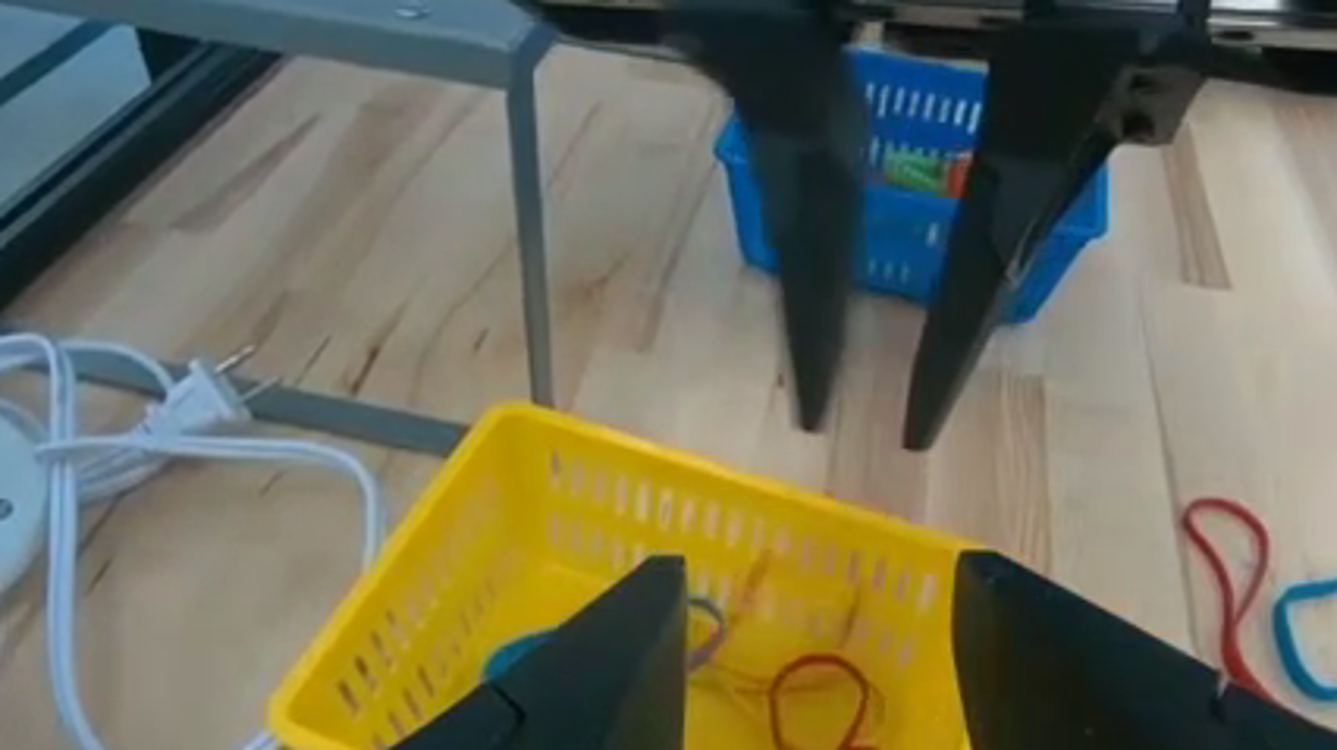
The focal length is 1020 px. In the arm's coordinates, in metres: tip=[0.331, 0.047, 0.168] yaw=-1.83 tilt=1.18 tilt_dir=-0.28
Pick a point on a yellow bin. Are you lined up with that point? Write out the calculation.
Yellow bin: at (557, 500)
Where the gripper would land if lowered vertically: below the picture
Error right in the picture ≈ -0.059 m
Error up in the picture ≈ 0.142 m
Picture right, in the arm's axes = (cos(yaw), sin(yaw)) = (cos(-1.83), sin(-1.83)) = (-0.256, -0.967)
Picture up, in the arm's axes = (-sin(yaw), cos(yaw)) = (0.967, -0.256)
Move = error right * picture right + error up * picture up = -0.059 * (-0.256, -0.967) + 0.142 * (0.967, -0.256) = (0.152, 0.021) m
Goal = tip + move = (0.331, 0.047) + (0.152, 0.021) = (0.483, 0.068) m
Distance to move = sqrt(0.152^2 + 0.021^2) = 0.153 m
Lined up (within 0.02 m)? 0.153 >= 0.02, so no
